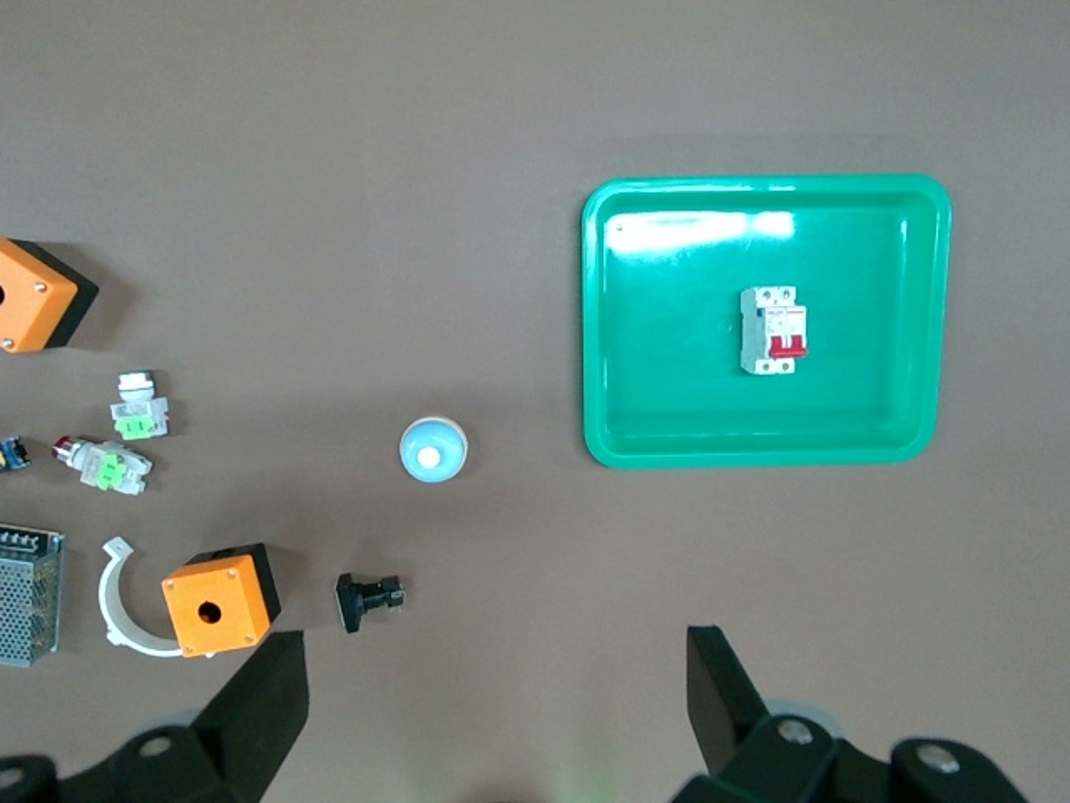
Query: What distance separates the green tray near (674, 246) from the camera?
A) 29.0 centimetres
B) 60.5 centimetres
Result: B) 60.5 centimetres
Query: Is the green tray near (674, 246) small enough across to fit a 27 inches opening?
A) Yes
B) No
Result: A) Yes
